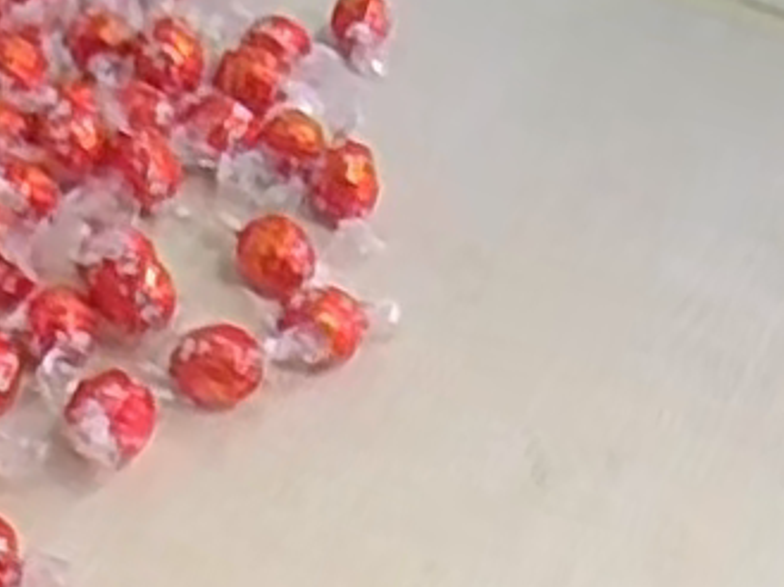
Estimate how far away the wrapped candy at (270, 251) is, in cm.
55.4
